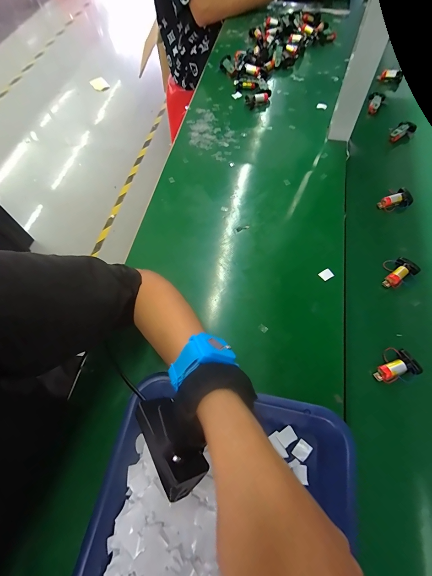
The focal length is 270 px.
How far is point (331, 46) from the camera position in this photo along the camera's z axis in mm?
703

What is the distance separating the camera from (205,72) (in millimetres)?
657

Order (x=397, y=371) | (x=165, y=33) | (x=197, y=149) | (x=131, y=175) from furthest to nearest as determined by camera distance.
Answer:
1. (x=131, y=175)
2. (x=165, y=33)
3. (x=197, y=149)
4. (x=397, y=371)

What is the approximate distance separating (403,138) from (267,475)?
2.180ft

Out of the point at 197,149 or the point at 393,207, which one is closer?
the point at 393,207

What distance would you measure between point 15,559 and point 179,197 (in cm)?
50.8

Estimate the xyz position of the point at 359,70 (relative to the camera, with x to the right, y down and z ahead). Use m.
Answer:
(0.232, -0.353, 0.433)

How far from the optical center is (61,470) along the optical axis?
0.308 meters

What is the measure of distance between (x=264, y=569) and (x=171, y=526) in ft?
0.674

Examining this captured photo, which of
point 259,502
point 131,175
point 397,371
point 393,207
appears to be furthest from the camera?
point 131,175

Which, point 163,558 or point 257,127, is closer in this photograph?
point 163,558

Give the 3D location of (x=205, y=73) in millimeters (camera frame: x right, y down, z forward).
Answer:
(-26, -527, 657)

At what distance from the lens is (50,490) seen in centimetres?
30.0

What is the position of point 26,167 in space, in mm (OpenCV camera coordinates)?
(-1145, -725, 1613)

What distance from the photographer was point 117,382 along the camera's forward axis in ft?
1.137

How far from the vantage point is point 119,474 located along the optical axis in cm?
28.2

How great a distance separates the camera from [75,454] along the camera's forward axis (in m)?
0.314

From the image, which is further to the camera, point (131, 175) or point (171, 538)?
point (131, 175)

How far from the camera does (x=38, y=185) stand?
167.2 centimetres

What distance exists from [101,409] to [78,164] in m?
1.754

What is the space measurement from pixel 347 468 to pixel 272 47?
0.871 meters

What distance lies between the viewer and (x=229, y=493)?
14.2 centimetres

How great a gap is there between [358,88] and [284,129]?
0.472 ft
